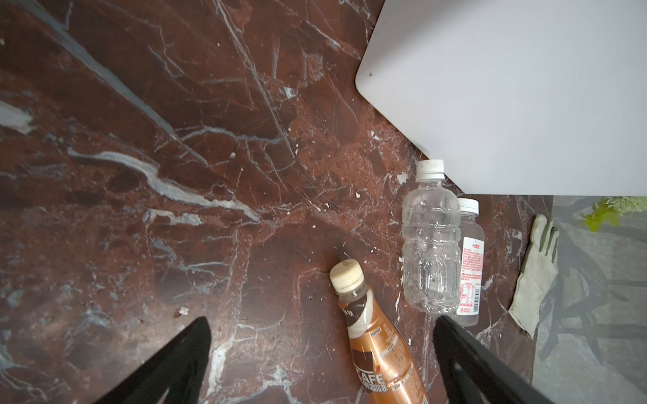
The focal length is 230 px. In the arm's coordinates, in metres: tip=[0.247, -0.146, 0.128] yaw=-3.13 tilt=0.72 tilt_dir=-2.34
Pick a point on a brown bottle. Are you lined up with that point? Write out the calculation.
Brown bottle: pixel (385, 368)
Going straight down, the gripper lands at: (246, 267)
Gap right in the image ≈ 0.114 m
Gap up in the image ≈ -0.092 m
Image right, in the arm's axes = (cos(yaw), sin(yaw)) = (cos(-3.13), sin(-3.13)) = (-1.000, -0.012)
Image up, in the arm's axes = (-sin(yaw), cos(yaw)) = (0.012, -1.000)
Move = gap right × image right + gap up × image up = 0.114 × (-1.000, -0.012) + (-0.092) × (0.012, -1.000) = (-0.115, 0.091) m
Target = tip + move = (0.247, -0.146) + (-0.115, 0.091) = (0.132, -0.055) m
Distance to move = √((-0.115)² + 0.091²) = 0.147 m
Lined up (within 0.02 m)? 0.147 ≥ 0.02, so no
